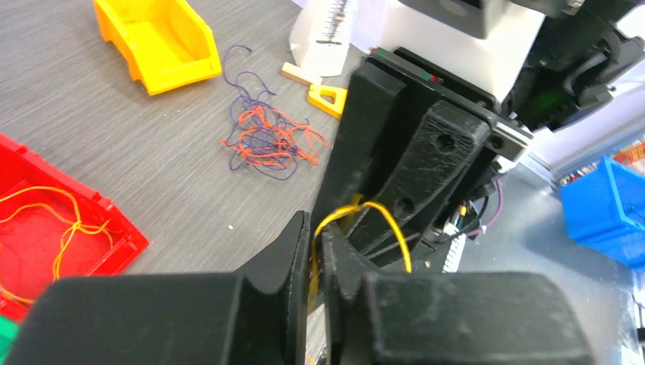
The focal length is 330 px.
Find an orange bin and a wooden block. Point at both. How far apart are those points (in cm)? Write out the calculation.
Orange bin: pixel (160, 34), depth ≈ 56.6 cm
Wooden block: pixel (292, 71), depth ≈ 61.9 cm
Offset in the image plane ≈ 23.0 cm
Depth offset = 61.9 - 56.6 = 5.3 cm
Total distance = √(offset in the image plane² + depth offset²) = √(23.0² + 5.3²) = 23.6 cm
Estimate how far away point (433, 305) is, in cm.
3.2
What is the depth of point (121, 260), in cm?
35.0
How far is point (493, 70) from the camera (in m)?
0.123
